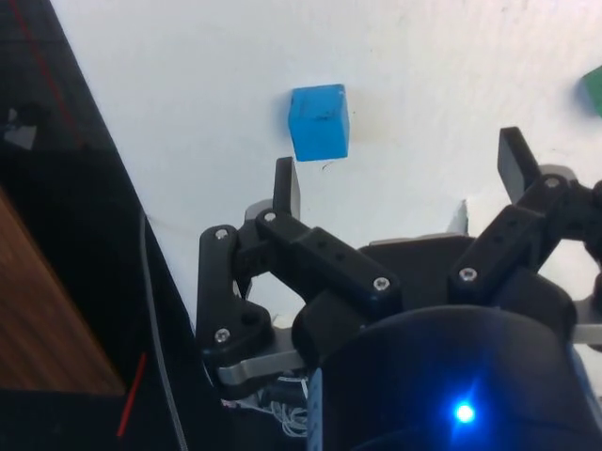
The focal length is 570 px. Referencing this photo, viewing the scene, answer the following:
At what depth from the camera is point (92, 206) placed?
1.686 m

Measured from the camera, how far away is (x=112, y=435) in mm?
1056

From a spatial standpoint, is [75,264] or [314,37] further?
[75,264]

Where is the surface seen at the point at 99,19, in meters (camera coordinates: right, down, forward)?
(-0.180, -0.192, 0.511)

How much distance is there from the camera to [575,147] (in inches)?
21.98

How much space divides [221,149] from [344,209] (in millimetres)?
153

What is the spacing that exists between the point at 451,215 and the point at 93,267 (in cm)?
119.7

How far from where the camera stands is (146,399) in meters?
1.095

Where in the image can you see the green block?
(593, 89)

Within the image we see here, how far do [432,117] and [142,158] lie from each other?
12.14 inches

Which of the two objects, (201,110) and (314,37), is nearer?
(314,37)

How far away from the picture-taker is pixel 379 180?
0.613m

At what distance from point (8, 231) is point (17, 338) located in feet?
0.926

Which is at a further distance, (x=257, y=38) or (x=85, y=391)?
(x=85, y=391)

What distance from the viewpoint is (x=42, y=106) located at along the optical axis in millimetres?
1506

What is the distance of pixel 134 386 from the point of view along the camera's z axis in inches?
43.95

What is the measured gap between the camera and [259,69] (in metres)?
0.531

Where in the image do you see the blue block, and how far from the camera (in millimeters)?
(320, 121), 505 millimeters

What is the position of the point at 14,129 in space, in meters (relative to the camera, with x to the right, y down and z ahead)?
(-0.781, -0.289, 1.565)
